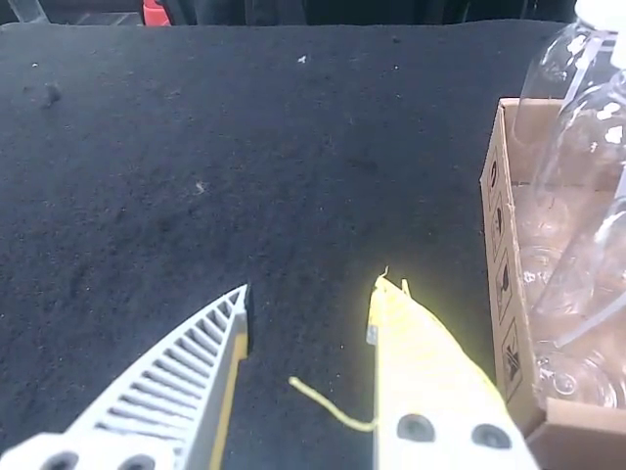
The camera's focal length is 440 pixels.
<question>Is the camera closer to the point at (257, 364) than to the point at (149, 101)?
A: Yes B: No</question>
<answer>A: Yes</answer>
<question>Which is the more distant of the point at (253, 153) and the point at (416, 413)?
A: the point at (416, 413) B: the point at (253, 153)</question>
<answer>B: the point at (253, 153)</answer>
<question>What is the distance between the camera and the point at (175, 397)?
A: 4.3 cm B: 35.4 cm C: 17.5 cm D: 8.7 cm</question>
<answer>D: 8.7 cm</answer>
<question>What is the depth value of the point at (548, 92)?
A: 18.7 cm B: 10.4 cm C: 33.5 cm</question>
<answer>A: 18.7 cm</answer>
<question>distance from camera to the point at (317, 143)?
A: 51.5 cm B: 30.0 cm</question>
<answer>B: 30.0 cm</answer>
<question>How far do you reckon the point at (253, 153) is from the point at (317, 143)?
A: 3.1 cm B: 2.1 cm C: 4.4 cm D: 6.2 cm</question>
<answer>C: 4.4 cm</answer>
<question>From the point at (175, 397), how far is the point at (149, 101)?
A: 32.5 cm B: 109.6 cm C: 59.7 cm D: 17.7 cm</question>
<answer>A: 32.5 cm</answer>
